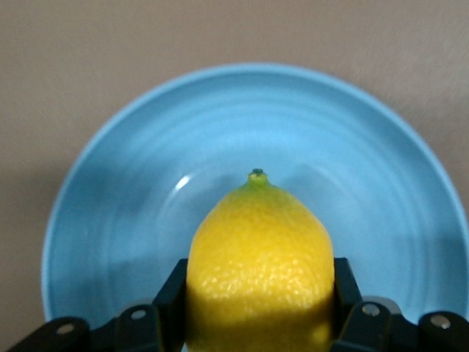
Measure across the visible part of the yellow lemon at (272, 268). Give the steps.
True span ≈ 5.4 cm
Edge pixels: (188, 268), (334, 268)
Span in the image = 334 - 188 = 146 px
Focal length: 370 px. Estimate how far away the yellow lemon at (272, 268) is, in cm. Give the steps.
Depth = focal length · true span / span in the image = 370 · 5.4 / 146 = 13.7 cm
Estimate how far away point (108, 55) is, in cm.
19.2
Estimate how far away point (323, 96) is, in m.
0.169
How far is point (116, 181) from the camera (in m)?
0.173
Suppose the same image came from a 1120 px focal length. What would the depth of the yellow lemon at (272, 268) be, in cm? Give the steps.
Depth = focal length · true span / span in the image = 1120 · 5.4 / 146 = 41.4 cm
